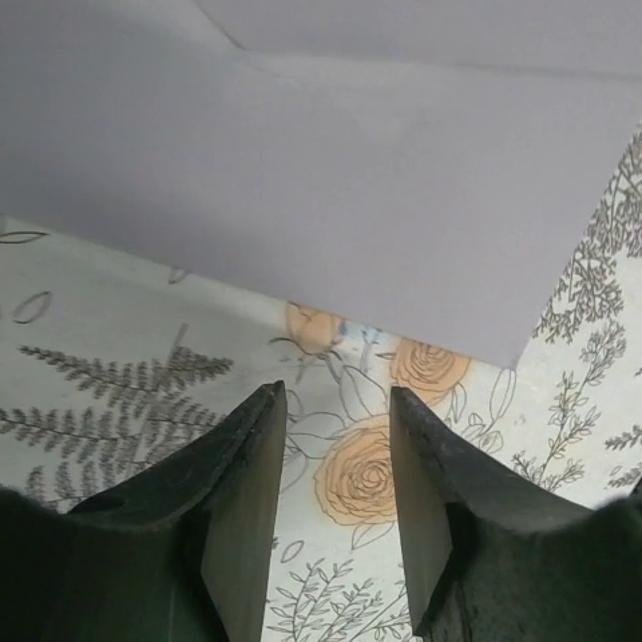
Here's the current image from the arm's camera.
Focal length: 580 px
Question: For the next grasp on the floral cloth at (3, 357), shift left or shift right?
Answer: Left

